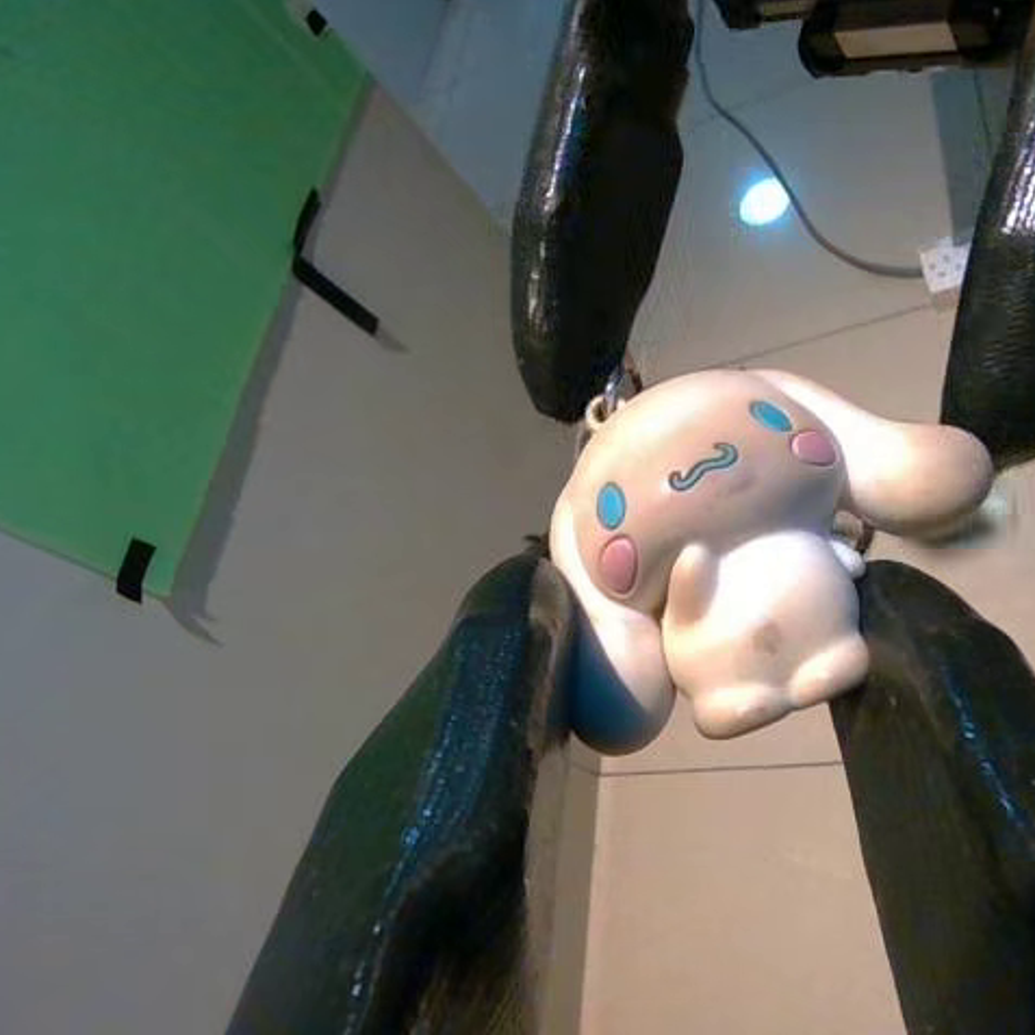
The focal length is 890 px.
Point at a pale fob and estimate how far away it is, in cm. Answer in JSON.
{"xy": [704, 563], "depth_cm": 9.0}
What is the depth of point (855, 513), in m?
0.100
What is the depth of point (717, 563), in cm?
9.1
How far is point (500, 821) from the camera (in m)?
0.061
